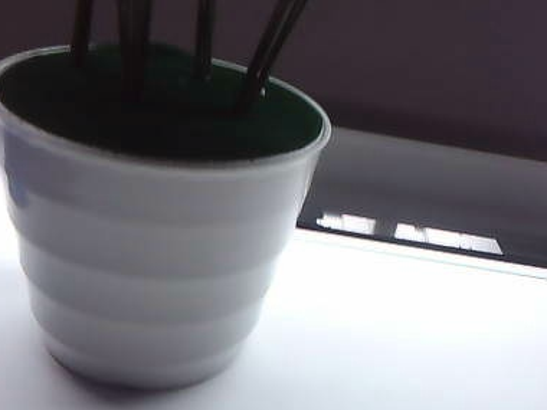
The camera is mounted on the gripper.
Query: Distance of the spot at (239, 230) from the lens?
Result: roughly 287mm
Query: Does the white plant pot near (146, 258) lie farther from the camera than the spot at (323, 41)?
Result: no
Query: Depth to the spot at (277, 133), please.
Result: roughly 340mm
Query: Tell me how far into the scene the spot at (268, 58) sits, measured from the camera.
Result: roughly 317mm
Query: Is the spot at (278, 184) nearer to the camera than the spot at (282, 130), or the other way round?
Result: the spot at (278, 184)
Query: Can you tell how far the spot at (497, 400) is from the camera?
Result: roughly 363mm
Query: Give me the direct distance from the white plant pot near (146, 258) to the spot at (323, 41).
Result: roughly 355mm
Query: Length of the straight line joining the spot at (239, 230) and the spot at (497, 400)?
Result: roughly 189mm
